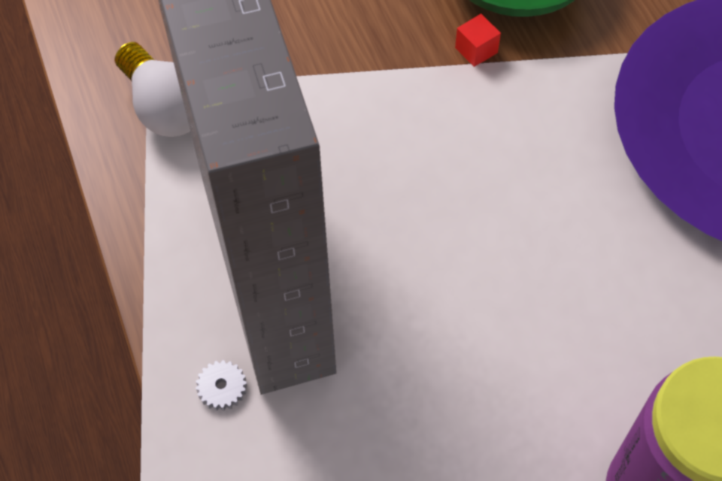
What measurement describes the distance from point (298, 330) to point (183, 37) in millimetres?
220

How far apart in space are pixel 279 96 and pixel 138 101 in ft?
1.09

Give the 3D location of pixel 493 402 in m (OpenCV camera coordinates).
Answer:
(0.093, 0.113, 0.792)

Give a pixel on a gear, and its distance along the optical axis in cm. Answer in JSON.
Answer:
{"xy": [225, 394], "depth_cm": 78.9}

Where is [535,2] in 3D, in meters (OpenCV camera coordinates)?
(0.149, -0.203, 0.966)

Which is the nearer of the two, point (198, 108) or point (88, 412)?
point (198, 108)

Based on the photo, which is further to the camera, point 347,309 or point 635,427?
point 347,309

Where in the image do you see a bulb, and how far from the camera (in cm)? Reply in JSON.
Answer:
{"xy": [153, 91], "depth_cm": 85.9}

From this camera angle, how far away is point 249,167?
1.804ft

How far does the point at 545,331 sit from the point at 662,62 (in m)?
0.26

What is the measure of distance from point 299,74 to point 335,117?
54mm

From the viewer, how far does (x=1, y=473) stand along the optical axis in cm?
154.3

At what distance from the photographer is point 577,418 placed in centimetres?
78.5

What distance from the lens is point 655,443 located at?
0.64 meters

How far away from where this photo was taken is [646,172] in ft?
2.83

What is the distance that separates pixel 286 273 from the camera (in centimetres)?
65.3

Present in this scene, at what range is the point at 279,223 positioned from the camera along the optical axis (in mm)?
603

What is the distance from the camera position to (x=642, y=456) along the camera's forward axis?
656mm

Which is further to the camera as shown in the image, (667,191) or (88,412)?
(88,412)
